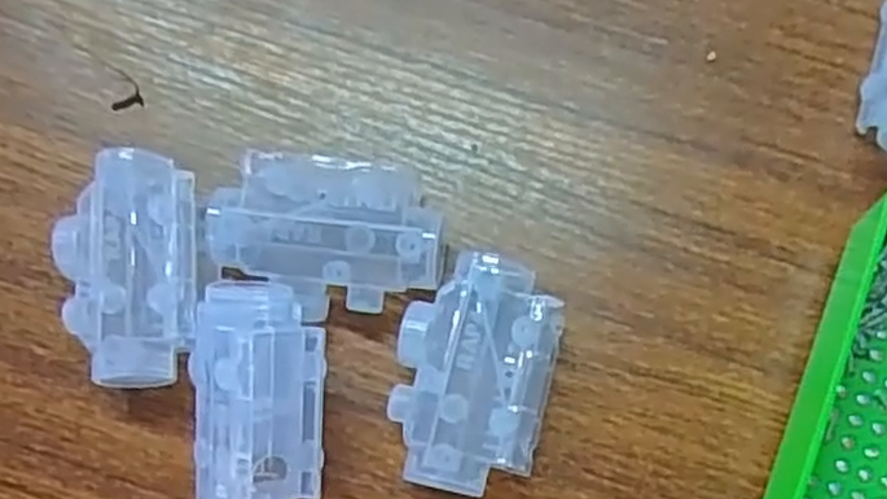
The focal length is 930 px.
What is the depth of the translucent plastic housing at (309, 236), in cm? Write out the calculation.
Edges: (205, 236), (442, 236)
Actual size ≈ 7.2 cm
Size in pixels = 442 − 205 = 237 px
Depth = focal length × actual size / size in pixels = 930 × 7.2 / 237 = 28.3 cm
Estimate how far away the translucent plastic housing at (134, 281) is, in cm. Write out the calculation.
Edges: (124, 146), (124, 388)
Actual size ≈ 7.4 cm
Size in pixels = 388 − 146 = 242 px
Depth = focal length × actual size / size in pixels = 930 × 7.4 / 242 = 28.4 cm
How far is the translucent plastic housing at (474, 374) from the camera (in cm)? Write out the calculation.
Edges: (496, 255), (446, 492)
Actual size ≈ 7.2 cm
Size in pixels = √((496 − 446)² + (492 − 255)²) = 242 px
Depth = focal length × actual size / size in pixels = 930 × 7.2 / 242 = 27.7 cm
